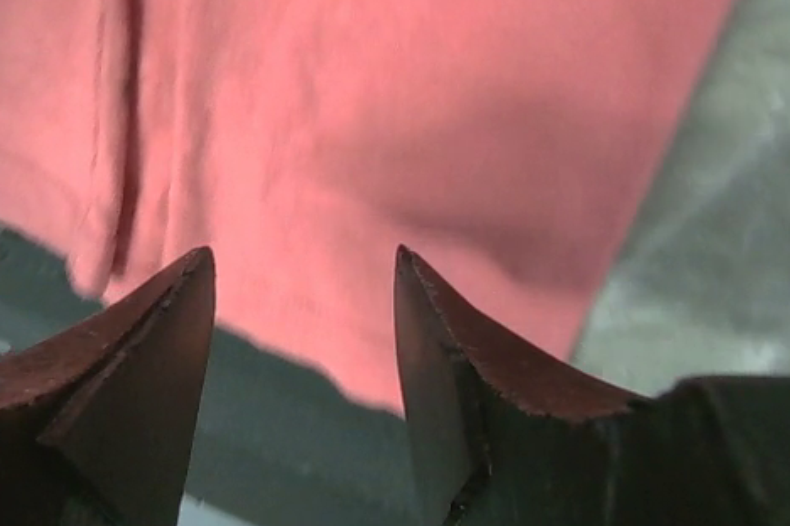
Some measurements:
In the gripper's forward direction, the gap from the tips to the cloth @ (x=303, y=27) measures 4.7 cm.
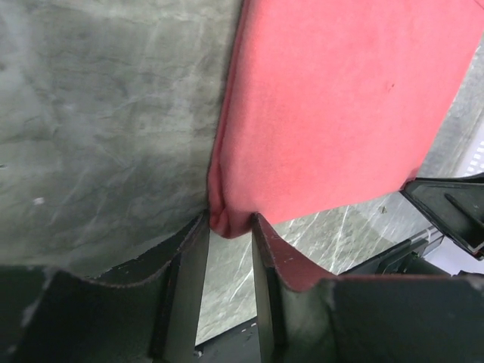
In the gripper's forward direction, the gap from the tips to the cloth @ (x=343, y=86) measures 6.3 cm.
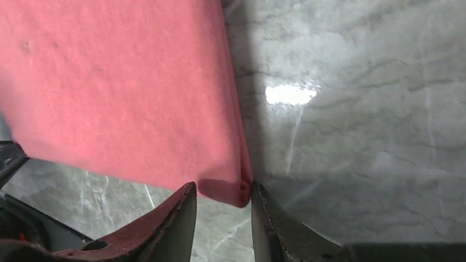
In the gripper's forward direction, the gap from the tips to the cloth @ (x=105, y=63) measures 5.6 cm.
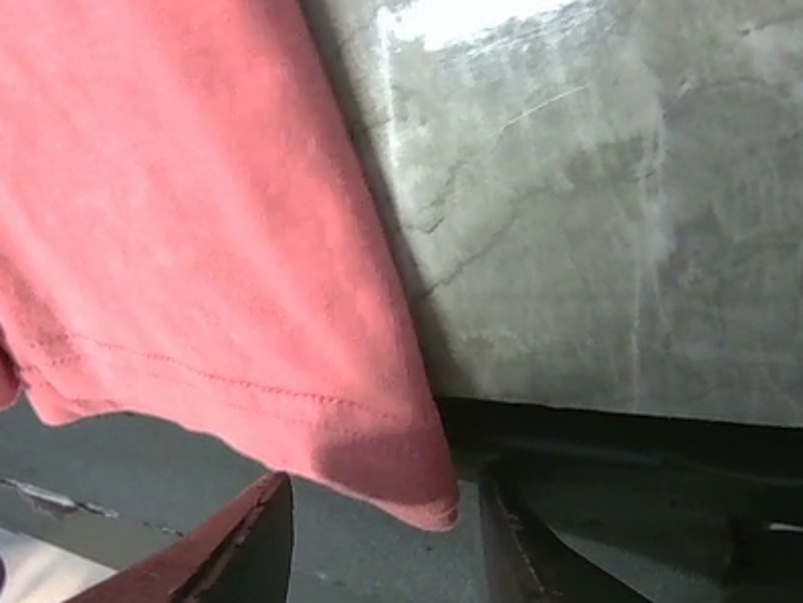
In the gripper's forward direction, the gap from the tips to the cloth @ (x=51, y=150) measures 4.6 cm.
